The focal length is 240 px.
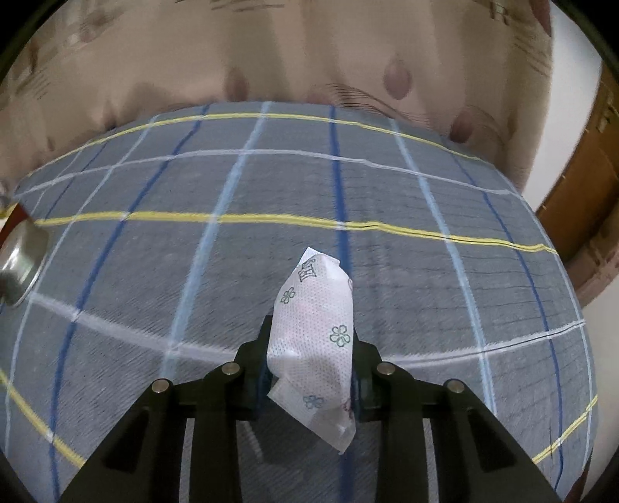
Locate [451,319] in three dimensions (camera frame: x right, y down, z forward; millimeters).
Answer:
(104, 41, 147)

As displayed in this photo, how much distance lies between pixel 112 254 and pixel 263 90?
331mm

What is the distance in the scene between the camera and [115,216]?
7.23 inches

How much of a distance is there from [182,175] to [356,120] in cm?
26.8

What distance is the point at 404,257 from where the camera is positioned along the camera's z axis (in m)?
0.177

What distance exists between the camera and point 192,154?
0.249 meters

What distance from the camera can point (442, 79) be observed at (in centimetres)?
27.2

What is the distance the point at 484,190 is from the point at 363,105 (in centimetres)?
24.2

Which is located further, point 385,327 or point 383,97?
point 383,97

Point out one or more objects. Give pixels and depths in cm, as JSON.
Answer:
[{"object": "white flower-printed packet", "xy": [315, 336], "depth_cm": 8.6}]

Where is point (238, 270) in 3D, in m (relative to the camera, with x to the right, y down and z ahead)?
(-0.048, 0.005, 0.159)

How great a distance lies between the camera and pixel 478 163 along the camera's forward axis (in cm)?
32.1

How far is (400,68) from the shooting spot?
27.4 cm

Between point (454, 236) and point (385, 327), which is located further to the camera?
point (454, 236)

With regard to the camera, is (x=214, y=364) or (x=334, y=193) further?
(x=334, y=193)

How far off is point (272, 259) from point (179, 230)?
8.7cm

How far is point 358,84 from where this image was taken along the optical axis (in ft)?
1.009

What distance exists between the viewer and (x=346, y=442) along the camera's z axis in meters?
0.072
